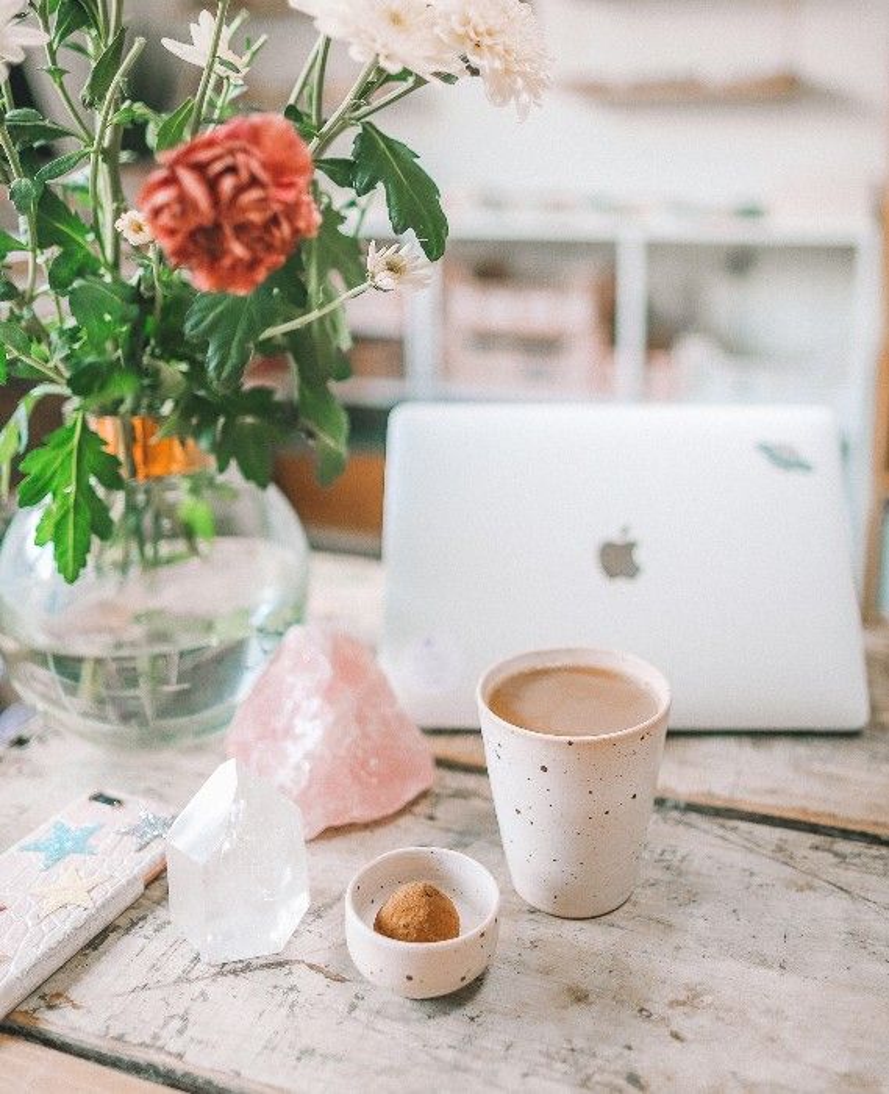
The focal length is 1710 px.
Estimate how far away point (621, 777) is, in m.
0.78
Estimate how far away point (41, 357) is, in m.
0.86
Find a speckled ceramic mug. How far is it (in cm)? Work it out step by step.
Pixel: (575, 793)
Edge pixels: (572, 918), (578, 649)
Size in the image = √((578 − 572)² + (918 − 649)²) = 269 px
Real size ≈ 12.4 cm
Depth = focal length × real size / size in the image = 1710 × 12.4 / 269 = 78.8 cm
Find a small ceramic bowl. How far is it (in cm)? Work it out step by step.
Pixel: (424, 955)
Edge pixels: (349, 947), (499, 897)
Size in the image = √((499 − 349)² + (947 − 897)²) = 158 px
Real size ≈ 7.0 cm
Depth = focal length × real size / size in the image = 1710 × 7.0 / 158 = 75.8 cm
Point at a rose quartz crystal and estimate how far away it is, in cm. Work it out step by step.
Pixel: (330, 732)
Edge pixels: (271, 661), (396, 810)
Size in the image = √((396 − 271)² + (810 − 661)²) = 194 px
Real size ≈ 10.2 cm
Depth = focal length × real size / size in the image = 1710 × 10.2 / 194 = 89.9 cm
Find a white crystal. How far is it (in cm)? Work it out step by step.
Pixel: (238, 868)
Edge pixels: (236, 960), (238, 763)
Size in the image = √((238 − 236)² + (960 − 763)²) = 197 px
Real size ≈ 9.1 cm
Depth = focal length × real size / size in the image = 1710 × 9.1 / 197 = 79.0 cm
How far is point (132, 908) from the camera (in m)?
0.82
